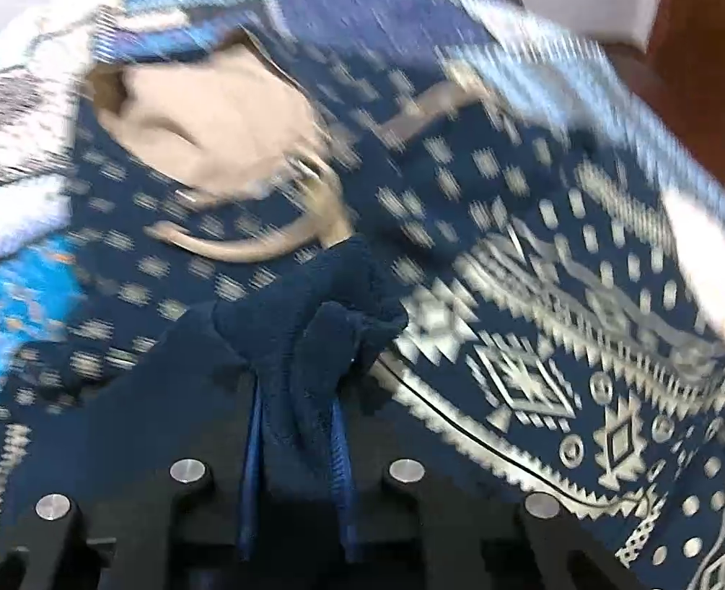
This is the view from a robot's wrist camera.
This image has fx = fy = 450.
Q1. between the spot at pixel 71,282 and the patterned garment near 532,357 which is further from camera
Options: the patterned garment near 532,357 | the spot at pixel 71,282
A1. the spot at pixel 71,282

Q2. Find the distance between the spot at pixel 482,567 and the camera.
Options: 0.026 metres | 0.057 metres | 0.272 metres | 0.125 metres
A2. 0.057 metres

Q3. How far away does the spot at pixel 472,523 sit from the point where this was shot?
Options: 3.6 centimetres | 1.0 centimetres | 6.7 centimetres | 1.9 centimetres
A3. 6.7 centimetres

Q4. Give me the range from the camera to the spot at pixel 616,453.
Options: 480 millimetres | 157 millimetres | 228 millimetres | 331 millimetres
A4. 157 millimetres

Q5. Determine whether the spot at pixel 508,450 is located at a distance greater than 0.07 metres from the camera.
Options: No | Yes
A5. Yes

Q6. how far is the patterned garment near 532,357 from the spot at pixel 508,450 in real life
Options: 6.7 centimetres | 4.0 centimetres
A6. 4.0 centimetres

